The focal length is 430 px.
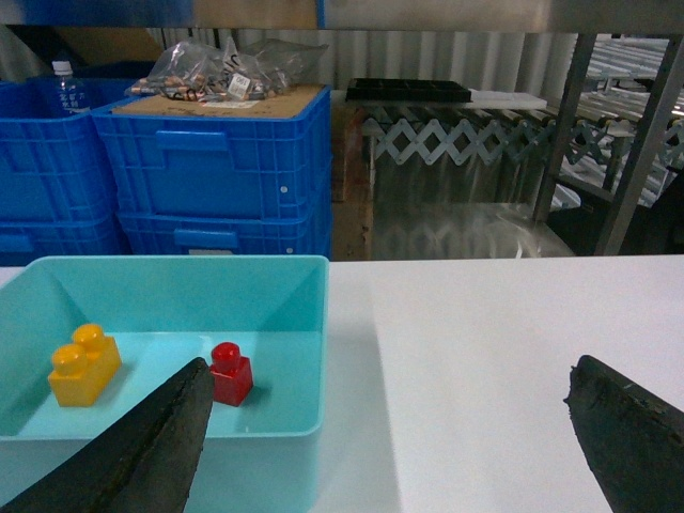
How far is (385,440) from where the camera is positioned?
38.5 centimetres

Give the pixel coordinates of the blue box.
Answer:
(321, 354)

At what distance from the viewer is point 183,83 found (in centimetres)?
79.1

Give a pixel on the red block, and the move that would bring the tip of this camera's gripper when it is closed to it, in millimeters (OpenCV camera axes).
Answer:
(231,372), offset (-115, 73, 291)

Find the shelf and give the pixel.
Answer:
[449,14]

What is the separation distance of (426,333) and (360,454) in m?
0.188

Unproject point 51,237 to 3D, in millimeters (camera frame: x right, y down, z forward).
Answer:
(-467, -47, 677)

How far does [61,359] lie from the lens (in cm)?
37.9

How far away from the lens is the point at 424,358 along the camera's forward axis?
48.1 centimetres

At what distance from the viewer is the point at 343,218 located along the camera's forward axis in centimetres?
112.4

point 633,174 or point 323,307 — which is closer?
point 323,307

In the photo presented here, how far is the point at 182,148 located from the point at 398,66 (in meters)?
1.630

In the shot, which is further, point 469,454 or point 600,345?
point 600,345

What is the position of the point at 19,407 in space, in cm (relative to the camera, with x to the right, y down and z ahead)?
(-30.5, 13.1, 40.0)

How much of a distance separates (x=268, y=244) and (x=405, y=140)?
992 mm

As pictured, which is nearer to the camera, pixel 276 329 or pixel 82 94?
pixel 276 329

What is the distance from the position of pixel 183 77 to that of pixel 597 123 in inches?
56.60

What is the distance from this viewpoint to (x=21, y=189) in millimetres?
638

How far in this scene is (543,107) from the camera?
163.1 cm

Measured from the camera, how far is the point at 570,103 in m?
1.239
